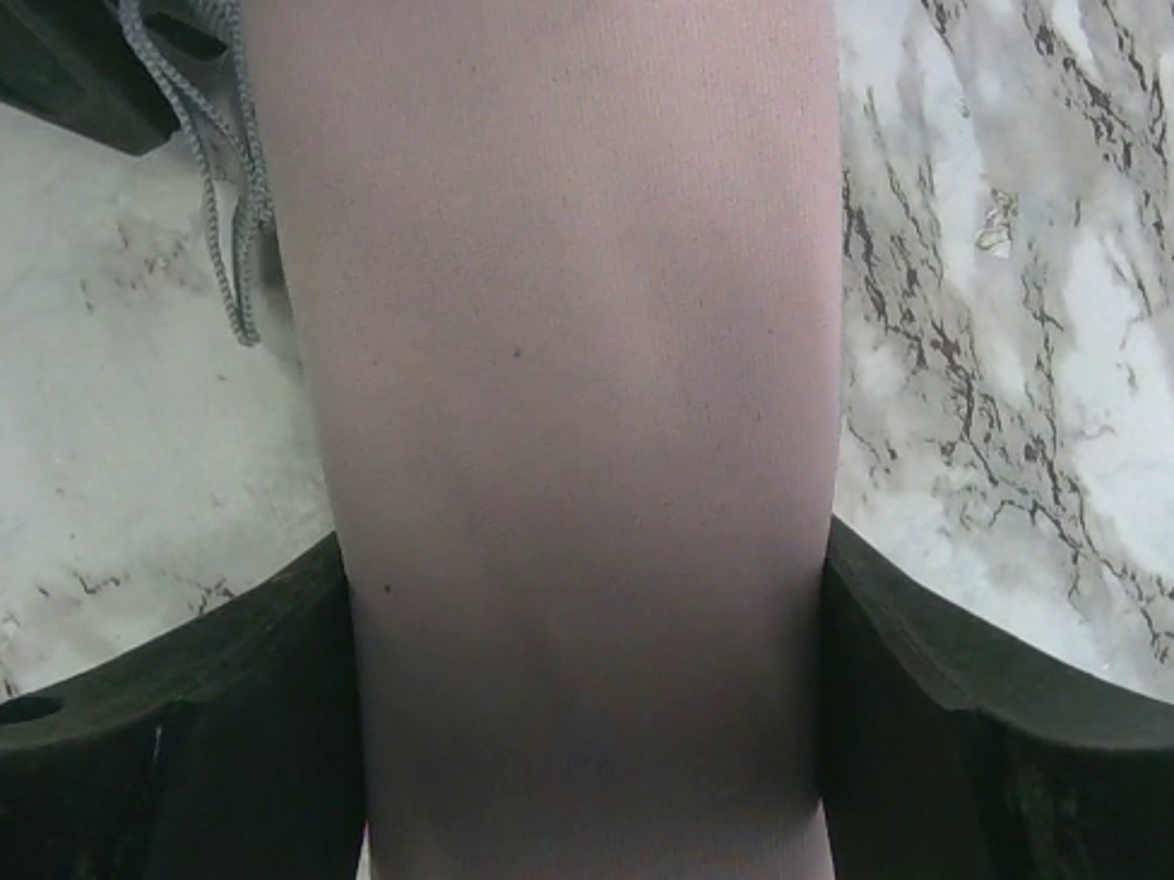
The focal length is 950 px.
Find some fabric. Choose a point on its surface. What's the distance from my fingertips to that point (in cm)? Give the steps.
Where the fingertips would meet: pixel (600, 533), depth ≈ 14.9 cm
Fabric: pixel (544, 44), depth ≈ 9.8 cm
Ahead = object depth - fingertip depth = 9.8 - 14.9 = -5.1 cm
Right of the fingertips ≈ -0.4 cm
Down from the fingertips ≈ -5.8 cm
Distance = √(ahead² + right² + down²) = √((-5.1)² + (-0.4)² + (-5.8)²) = 7.7 cm
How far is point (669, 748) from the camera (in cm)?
11.5
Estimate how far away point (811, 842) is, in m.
0.12
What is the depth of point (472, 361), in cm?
10.3
